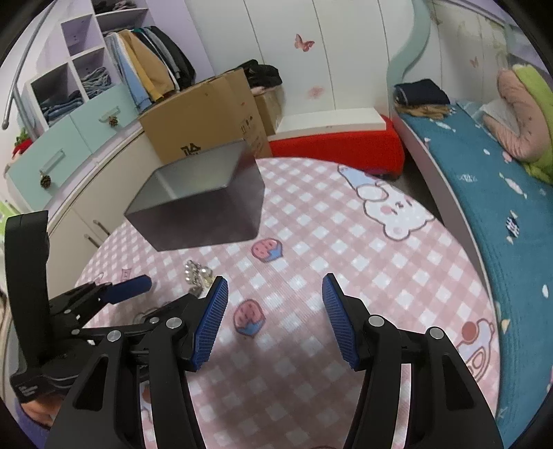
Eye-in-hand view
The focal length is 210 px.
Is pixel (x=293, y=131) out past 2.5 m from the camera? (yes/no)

No

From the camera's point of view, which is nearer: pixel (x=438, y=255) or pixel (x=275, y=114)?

Pixel (x=438, y=255)

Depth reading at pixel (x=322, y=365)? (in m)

About 0.121 m

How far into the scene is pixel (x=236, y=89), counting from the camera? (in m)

About 0.764 m

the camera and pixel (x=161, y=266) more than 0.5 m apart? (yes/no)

No

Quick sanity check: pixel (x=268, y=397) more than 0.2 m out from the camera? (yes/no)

No

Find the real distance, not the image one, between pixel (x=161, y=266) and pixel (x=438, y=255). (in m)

About 0.289 m

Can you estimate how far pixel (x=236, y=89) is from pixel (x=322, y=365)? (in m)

About 0.962 m

